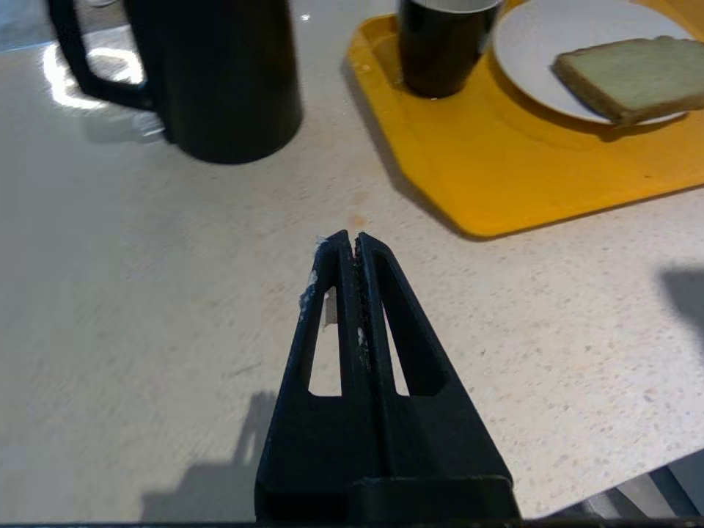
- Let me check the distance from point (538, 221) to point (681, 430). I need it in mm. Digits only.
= 175
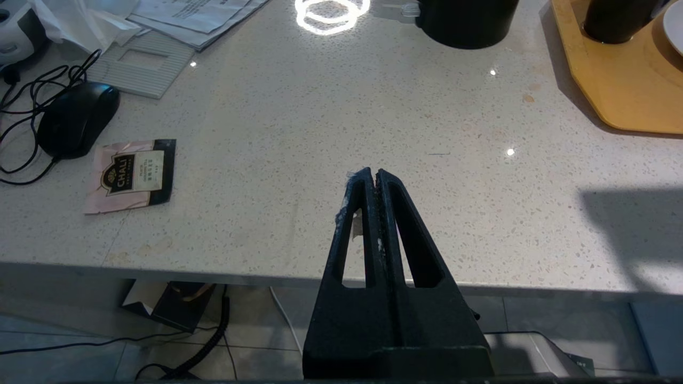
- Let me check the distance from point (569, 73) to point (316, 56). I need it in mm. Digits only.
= 348
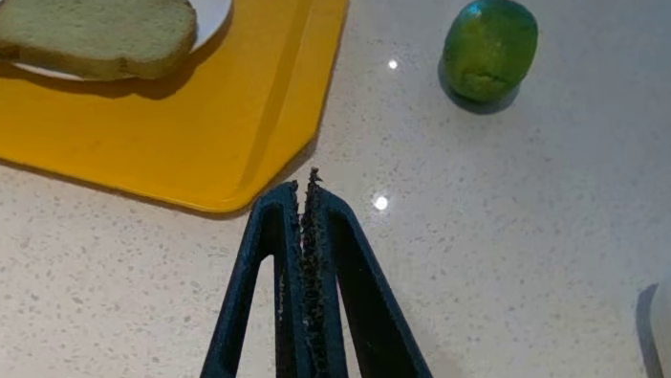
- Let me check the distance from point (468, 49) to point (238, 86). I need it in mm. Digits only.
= 163
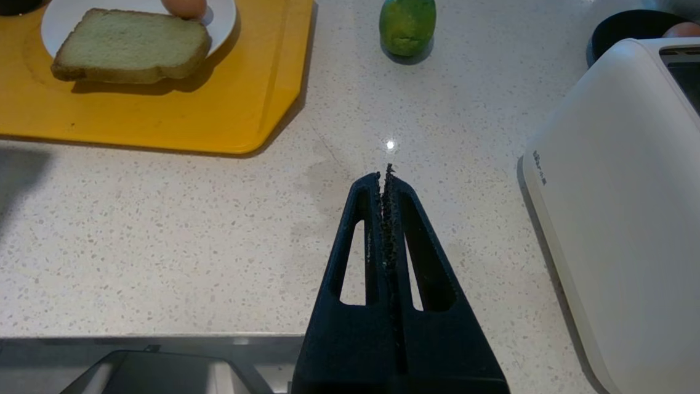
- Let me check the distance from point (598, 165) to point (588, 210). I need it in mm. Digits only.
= 34
